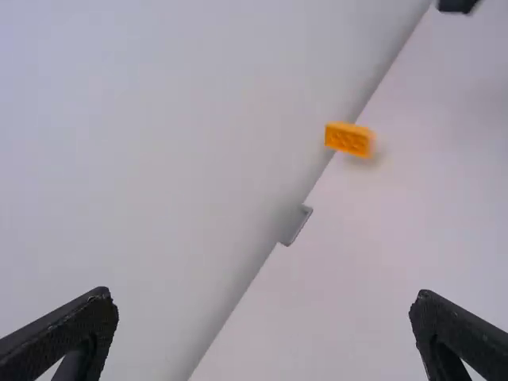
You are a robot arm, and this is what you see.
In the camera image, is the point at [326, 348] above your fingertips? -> no
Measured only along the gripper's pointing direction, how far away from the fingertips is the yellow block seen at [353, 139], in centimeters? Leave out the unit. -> 34.6
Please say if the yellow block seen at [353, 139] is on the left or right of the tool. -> right
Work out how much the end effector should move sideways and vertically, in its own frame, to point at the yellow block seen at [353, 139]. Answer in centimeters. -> 12.7 right, 4.8 down
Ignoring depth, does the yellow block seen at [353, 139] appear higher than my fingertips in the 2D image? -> yes
